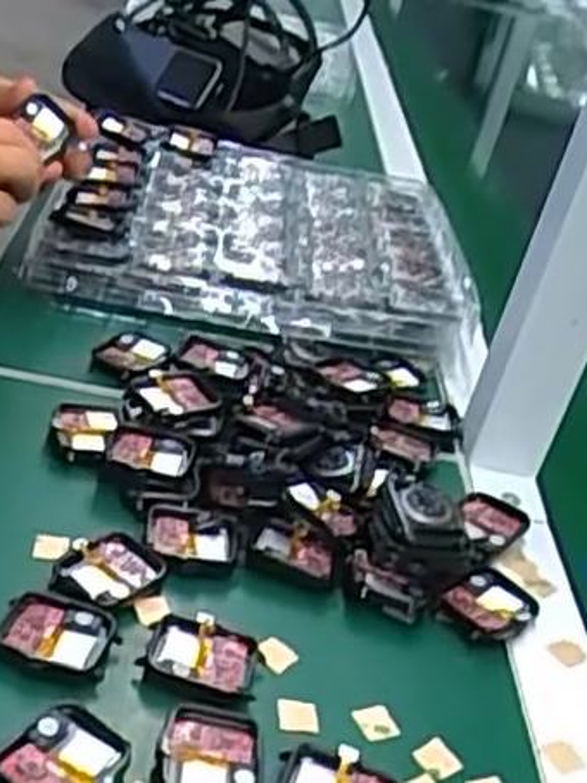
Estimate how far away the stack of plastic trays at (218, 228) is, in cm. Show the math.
Endpoints: (35, 222), (463, 289)
Real size ≈ 31.5 cm
Apparent size = sqrt((463 - 35)^2 + (289 - 222)^2) = 433 px
Focal length ≈ 1100 px
Distance from the camera = focal length * real size / apparent size = 1100 * 31.5 / 433 = 80.0 cm
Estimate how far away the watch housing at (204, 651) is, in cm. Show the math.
Endpoints: (136, 661), (256, 661)
Real size ≈ 4.9 cm
Apparent size = 256 - 136 = 120 px
Distance from the camera = focal length * real size / apparent size = 1100 * 4.9 / 120 = 44.9 cm
